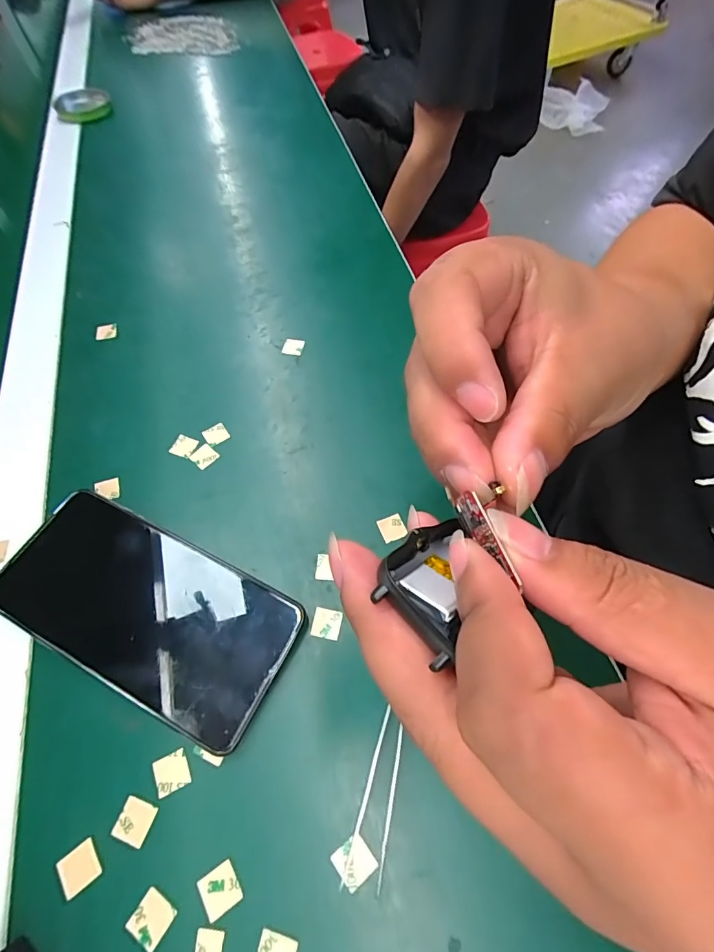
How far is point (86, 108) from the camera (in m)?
0.547
